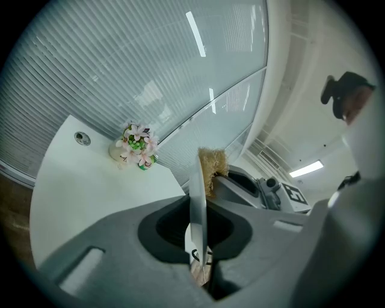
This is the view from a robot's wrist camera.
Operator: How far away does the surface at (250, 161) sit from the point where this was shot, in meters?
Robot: ~3.41 metres
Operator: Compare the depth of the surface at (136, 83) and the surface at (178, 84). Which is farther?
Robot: the surface at (178, 84)
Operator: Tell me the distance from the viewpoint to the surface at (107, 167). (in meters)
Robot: ~0.25 metres
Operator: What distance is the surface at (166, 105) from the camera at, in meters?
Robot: ~0.47 metres
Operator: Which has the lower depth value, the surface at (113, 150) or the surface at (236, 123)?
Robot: the surface at (113, 150)
